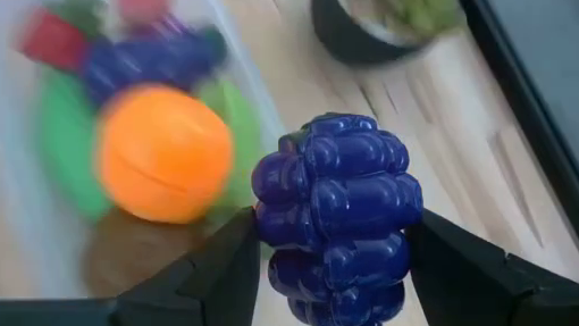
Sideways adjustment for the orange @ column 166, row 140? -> left by 0.057 meters
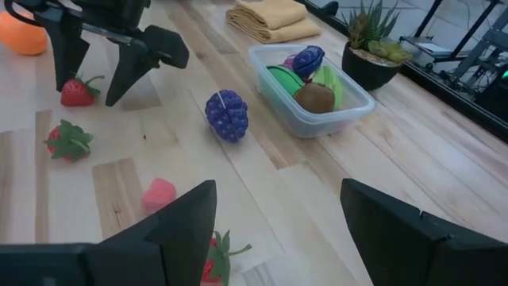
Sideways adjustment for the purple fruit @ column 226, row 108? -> left by 0.043 meters
